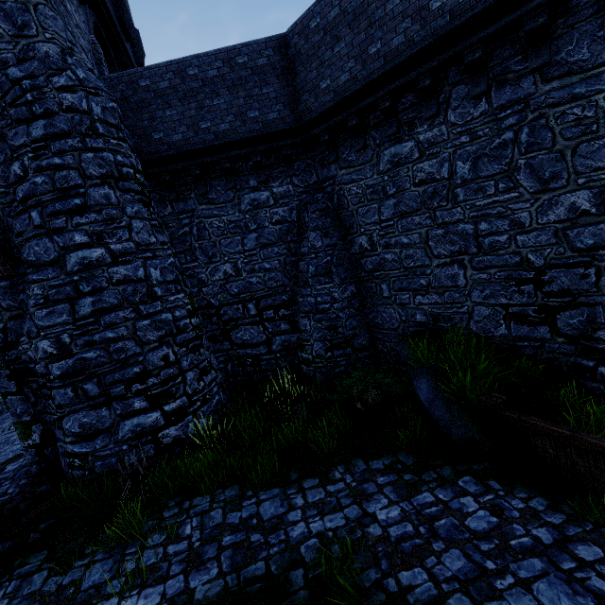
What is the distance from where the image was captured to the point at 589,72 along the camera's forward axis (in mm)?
5270

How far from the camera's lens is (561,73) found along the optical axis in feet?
18.0

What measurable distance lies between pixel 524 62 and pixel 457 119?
1357mm

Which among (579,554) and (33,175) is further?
(33,175)

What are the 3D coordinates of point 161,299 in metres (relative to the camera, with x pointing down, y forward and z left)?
(-0.09, 7.79, 3.64)

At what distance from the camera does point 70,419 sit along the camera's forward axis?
720 centimetres

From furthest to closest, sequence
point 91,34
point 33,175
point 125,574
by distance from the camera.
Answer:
point 91,34
point 33,175
point 125,574

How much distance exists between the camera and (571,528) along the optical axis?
3.99m

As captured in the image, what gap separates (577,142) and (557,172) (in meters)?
0.54

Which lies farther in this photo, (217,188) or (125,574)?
(217,188)

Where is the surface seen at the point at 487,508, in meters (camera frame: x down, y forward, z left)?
(3.06, 4.50, -2.75)

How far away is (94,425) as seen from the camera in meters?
7.31

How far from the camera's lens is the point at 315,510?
5082 millimetres

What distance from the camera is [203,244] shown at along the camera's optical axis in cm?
1041

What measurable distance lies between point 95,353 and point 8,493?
12.9 feet

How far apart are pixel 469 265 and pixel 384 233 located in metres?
2.44

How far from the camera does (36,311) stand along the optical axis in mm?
6863

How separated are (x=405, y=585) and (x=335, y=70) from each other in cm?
1053

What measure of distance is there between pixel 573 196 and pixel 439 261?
282 centimetres

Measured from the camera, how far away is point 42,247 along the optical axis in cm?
691

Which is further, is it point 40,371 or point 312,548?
point 40,371

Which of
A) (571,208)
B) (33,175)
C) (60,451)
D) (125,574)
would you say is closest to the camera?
(125,574)

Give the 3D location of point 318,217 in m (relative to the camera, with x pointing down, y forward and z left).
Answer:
(-2.72, 9.71, -0.50)
